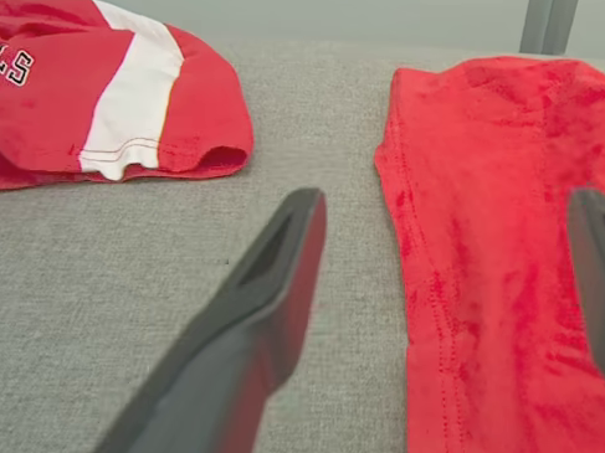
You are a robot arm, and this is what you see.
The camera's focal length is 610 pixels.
What depth would a depth sensor at the camera report for the surface at [415, 279]? Answer in millimetres.
253 millimeters
Camera-to-surface at [465, 413] range? Answer in millimetres.
201 millimeters
Pick the nearer of the surface at [524, 103] and the surface at [383, 384].
the surface at [383, 384]
Distance of the surface at [485, 6] from the lens? Answer in millimetres.
734 millimeters
Find the distance between the surface at [524, 103] and the surface at [312, 142]. Answer in millimetres.
121 millimeters
How far is the surface at [82, 183] from where the picture was taken? Answer in millimetres.
318 millimeters
